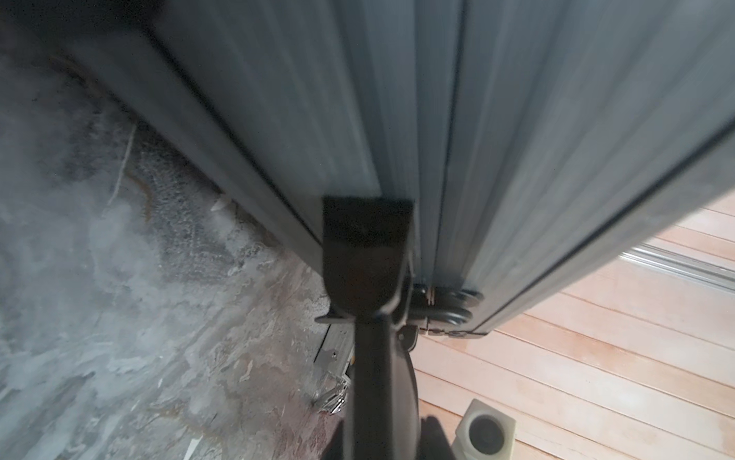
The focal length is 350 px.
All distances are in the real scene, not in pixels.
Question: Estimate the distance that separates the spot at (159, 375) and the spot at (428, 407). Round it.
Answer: Around 68 cm, point to point.

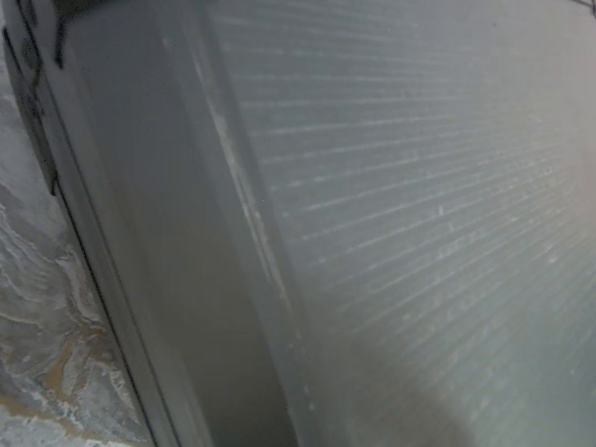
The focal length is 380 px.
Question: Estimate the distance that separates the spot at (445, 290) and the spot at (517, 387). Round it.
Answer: Around 4 cm, point to point.

